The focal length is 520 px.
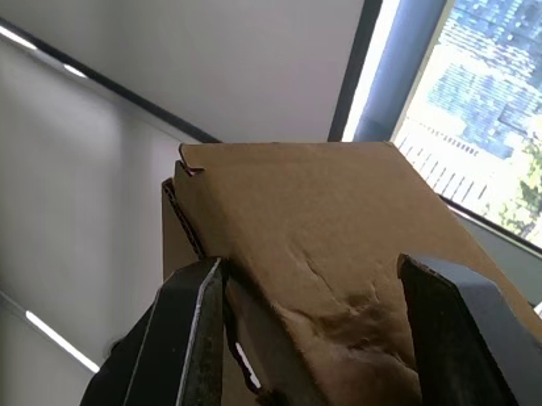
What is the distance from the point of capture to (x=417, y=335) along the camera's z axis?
88 mm

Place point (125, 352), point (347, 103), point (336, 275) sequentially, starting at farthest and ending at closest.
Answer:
point (347, 103) → point (336, 275) → point (125, 352)

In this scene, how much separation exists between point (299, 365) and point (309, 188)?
48 mm

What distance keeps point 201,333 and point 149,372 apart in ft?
0.037

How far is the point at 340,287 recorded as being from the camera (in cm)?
10.5

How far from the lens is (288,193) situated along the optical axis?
11.9cm

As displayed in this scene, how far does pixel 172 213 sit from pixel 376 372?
2.46 inches

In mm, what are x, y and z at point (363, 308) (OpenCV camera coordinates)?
(19, 22, 102)

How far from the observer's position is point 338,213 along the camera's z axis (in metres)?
0.123

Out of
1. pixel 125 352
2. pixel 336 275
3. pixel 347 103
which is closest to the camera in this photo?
pixel 125 352

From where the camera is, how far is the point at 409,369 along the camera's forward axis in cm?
9.3

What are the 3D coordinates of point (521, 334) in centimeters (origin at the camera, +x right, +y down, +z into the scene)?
(3.4, 1.8, 6.8)

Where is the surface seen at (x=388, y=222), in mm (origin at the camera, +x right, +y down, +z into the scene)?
(30, 5, 130)

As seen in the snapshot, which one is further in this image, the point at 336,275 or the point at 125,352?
the point at 336,275

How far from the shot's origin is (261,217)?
109mm

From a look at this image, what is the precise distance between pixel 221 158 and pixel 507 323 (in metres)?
0.071

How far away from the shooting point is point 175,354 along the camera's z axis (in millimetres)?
67

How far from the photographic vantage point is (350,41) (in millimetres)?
827

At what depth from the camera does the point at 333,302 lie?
0.101m

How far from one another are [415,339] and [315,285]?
0.023 m
